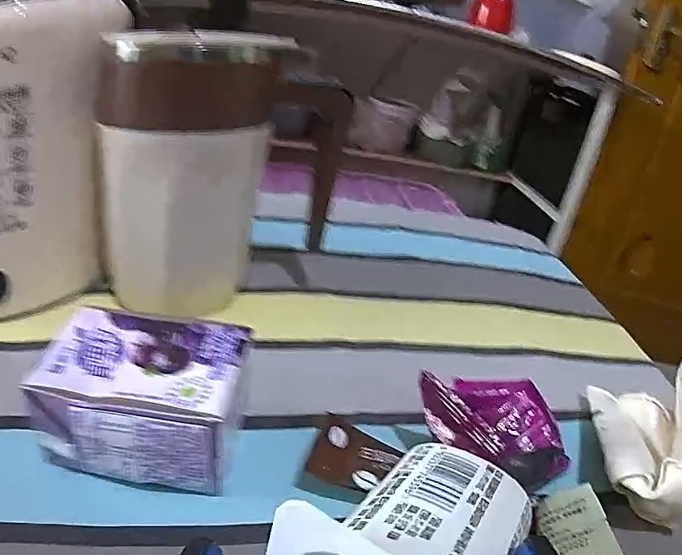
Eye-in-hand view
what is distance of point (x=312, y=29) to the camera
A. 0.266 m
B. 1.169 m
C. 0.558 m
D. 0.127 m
B
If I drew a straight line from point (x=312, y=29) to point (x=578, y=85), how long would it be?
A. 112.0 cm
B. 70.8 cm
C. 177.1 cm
B
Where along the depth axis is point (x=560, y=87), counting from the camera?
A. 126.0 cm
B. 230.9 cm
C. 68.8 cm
A
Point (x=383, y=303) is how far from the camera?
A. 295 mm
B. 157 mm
A
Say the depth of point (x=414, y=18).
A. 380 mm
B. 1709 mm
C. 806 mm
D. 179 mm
C
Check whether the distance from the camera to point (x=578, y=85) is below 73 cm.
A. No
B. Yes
A
